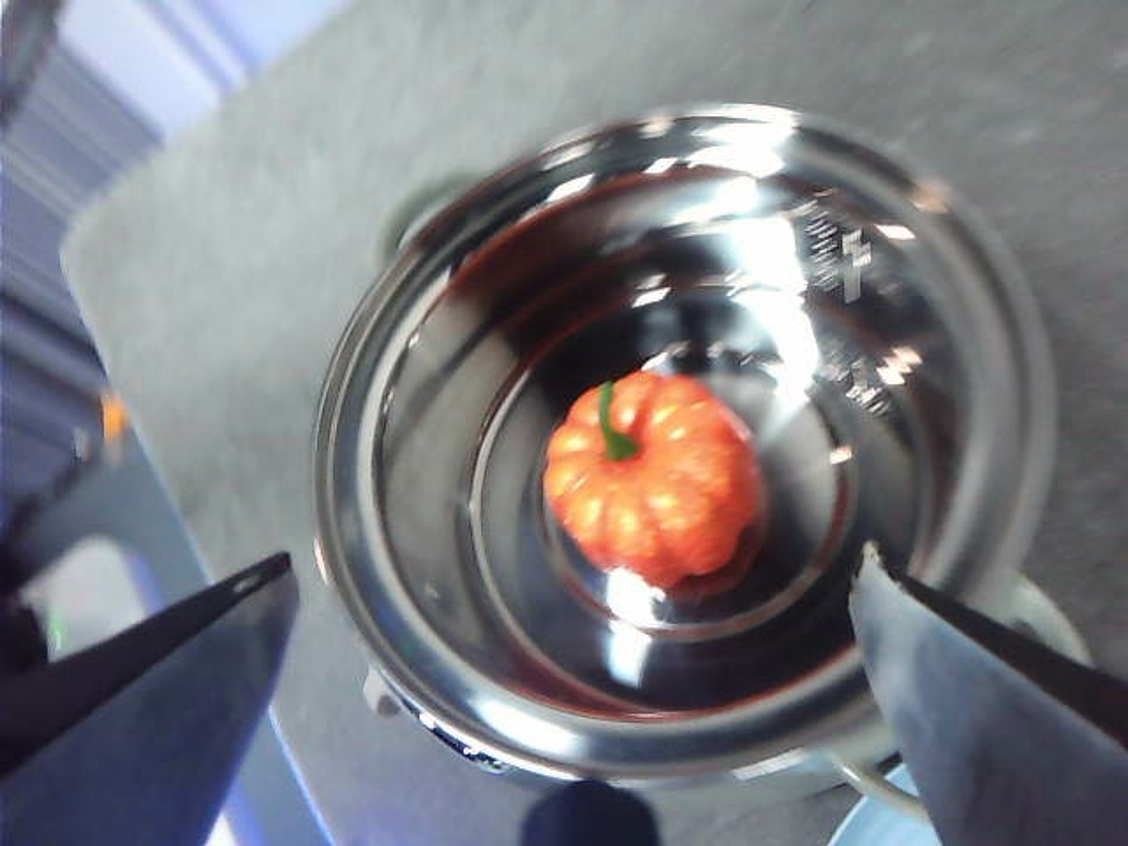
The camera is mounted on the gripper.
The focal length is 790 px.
The estimated width of the pumpkin is 3.2 inches.
